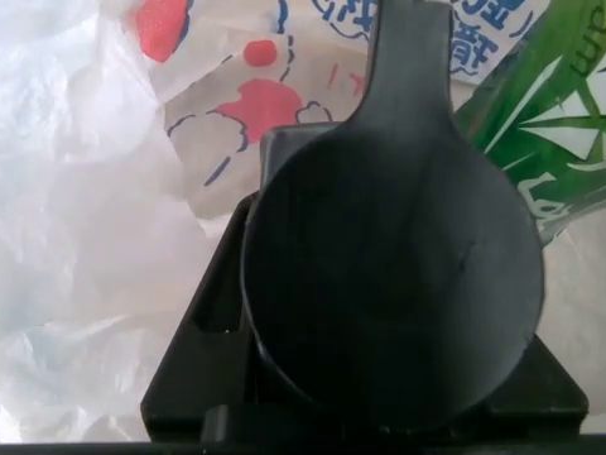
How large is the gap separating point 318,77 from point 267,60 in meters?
0.029

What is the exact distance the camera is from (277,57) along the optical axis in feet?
0.714

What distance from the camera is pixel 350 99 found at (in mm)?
214

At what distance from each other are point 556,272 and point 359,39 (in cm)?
15.2

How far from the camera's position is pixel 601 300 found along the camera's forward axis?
199 millimetres

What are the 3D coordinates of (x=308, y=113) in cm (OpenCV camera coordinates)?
(0.3, -5.9, 21.1)

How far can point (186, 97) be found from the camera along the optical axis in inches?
8.15

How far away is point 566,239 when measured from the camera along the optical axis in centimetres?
20.5

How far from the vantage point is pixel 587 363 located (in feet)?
0.625

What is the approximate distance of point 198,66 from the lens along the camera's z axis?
20.3 cm

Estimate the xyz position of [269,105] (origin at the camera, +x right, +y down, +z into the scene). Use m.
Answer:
(-0.017, -0.063, 0.210)

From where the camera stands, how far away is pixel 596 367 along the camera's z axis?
19.0 centimetres
